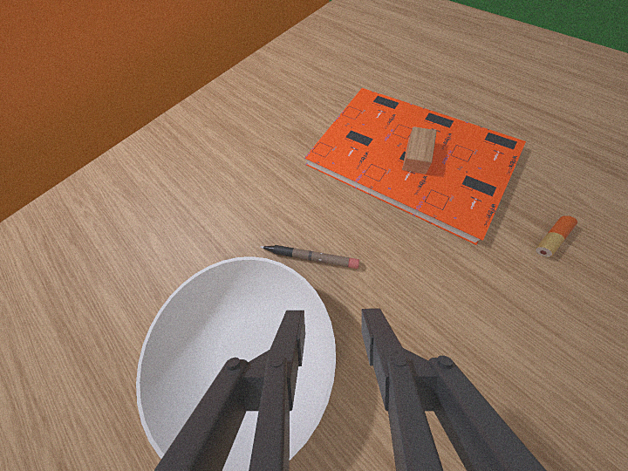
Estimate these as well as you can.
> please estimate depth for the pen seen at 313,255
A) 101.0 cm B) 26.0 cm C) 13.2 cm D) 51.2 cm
B
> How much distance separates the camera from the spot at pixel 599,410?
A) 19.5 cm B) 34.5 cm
A
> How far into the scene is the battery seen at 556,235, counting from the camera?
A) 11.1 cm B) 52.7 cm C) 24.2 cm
C
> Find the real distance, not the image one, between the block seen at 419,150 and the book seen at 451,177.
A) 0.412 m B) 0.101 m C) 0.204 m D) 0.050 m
D
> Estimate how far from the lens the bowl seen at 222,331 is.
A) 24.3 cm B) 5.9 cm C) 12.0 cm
A
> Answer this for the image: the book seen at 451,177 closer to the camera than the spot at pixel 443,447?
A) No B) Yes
A
